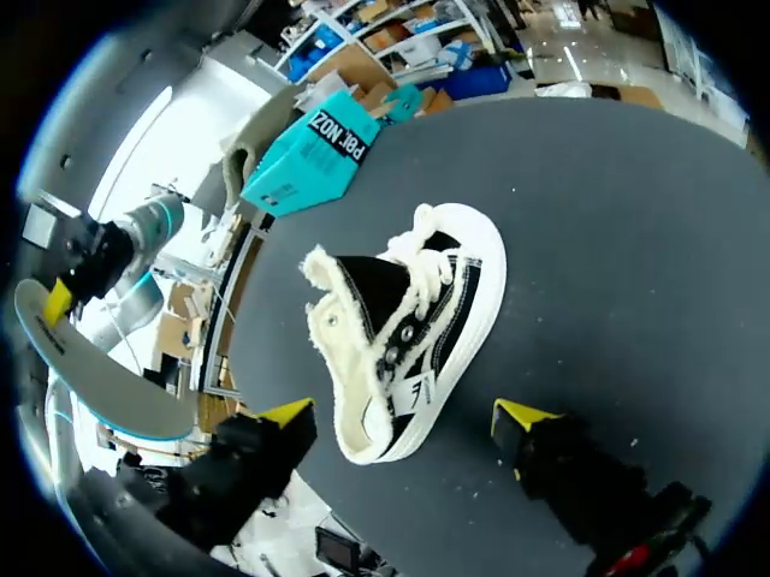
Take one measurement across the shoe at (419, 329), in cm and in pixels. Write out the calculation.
Physical span ≈ 15.6 cm
Endpoints: (322, 355), (498, 309)
Span in pixels = √((498 - 322)² + (355 - 309)²) = 182 px
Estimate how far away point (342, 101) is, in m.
0.38
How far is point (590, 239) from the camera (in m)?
0.18
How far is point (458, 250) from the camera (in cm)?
18.8
